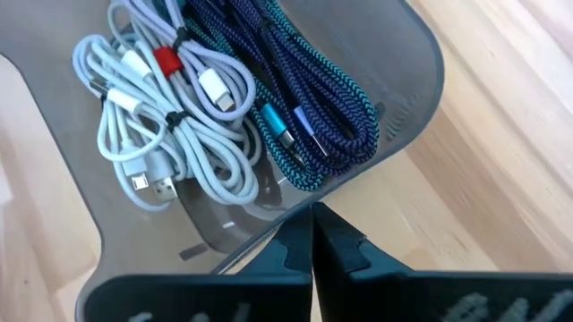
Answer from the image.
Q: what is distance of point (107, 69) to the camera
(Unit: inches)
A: The range from the camera to point (107, 69) is 6.1 inches.
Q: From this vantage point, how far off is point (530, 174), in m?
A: From the viewpoint of this photo, point (530, 174) is 0.146 meters away.
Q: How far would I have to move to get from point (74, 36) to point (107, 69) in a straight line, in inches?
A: The distance separating point (74, 36) and point (107, 69) is roughly 4.1 inches.
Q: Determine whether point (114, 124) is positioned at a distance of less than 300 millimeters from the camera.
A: yes
